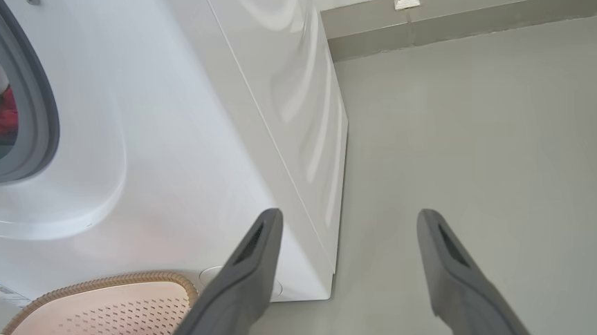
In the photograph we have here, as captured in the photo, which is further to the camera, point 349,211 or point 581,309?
point 349,211

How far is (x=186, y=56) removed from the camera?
0.23m

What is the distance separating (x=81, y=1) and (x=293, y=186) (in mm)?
232

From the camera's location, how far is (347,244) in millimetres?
527

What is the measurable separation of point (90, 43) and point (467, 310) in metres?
0.27

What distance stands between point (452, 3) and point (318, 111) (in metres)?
0.66

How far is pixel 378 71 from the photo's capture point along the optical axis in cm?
86.6

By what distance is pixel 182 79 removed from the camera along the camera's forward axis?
0.24 m

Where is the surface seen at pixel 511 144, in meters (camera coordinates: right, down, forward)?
(0.373, -0.041, 0.557)

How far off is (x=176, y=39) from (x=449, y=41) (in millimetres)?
852

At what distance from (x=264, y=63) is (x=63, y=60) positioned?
6.08 inches

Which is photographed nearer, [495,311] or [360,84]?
[495,311]

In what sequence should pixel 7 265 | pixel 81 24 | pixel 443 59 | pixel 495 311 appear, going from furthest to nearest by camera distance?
1. pixel 443 59
2. pixel 7 265
3. pixel 81 24
4. pixel 495 311

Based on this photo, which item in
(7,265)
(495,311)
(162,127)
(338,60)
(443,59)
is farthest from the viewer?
(338,60)

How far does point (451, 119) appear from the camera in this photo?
0.65 meters

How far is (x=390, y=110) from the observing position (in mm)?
739

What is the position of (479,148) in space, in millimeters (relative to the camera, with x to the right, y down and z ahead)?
(322, -33, 576)

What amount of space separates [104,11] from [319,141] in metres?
0.32

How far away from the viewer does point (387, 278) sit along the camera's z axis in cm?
46.5

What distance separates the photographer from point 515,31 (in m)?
0.81

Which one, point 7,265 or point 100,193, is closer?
point 100,193

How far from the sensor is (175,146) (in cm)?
28.7

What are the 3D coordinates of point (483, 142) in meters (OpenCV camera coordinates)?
(0.334, -0.045, 0.581)
